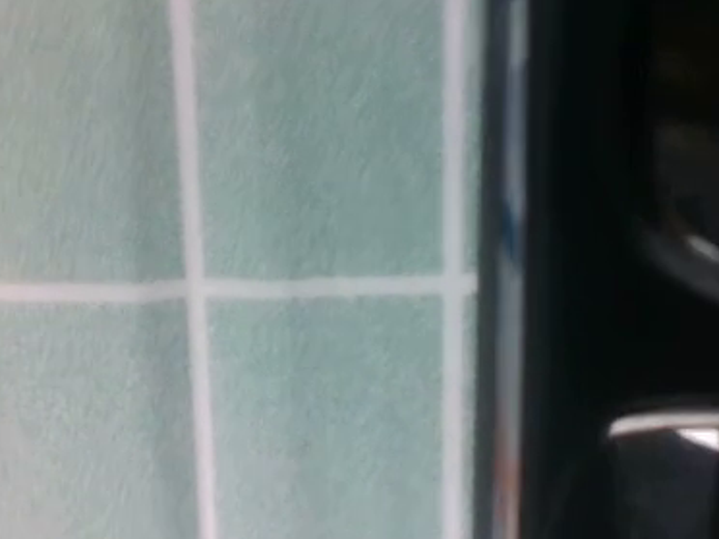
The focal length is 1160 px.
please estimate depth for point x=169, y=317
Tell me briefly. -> It's 0.181 meters away.
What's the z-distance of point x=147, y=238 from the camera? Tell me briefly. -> Somewhere near 0.179 meters.
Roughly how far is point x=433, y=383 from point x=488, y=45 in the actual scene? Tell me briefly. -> It's about 0.052 meters.
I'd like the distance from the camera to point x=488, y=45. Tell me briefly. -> 0.170 meters or so.
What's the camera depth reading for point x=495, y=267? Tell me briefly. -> About 0.176 meters.
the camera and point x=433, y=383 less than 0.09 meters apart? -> No
